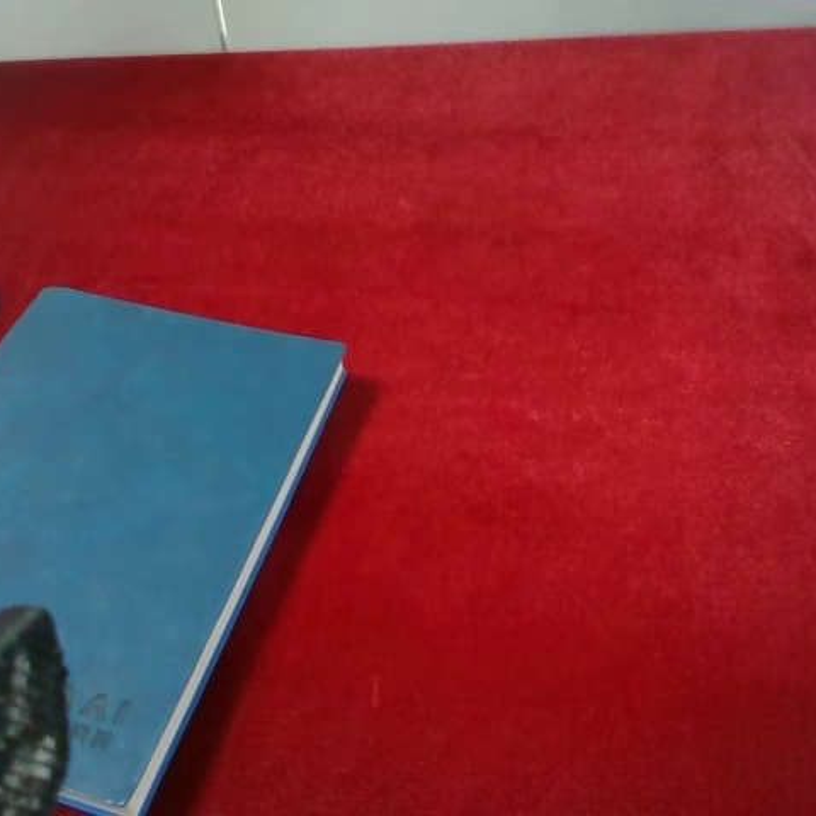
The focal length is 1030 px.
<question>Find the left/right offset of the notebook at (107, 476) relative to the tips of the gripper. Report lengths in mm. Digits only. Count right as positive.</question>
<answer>-124</answer>
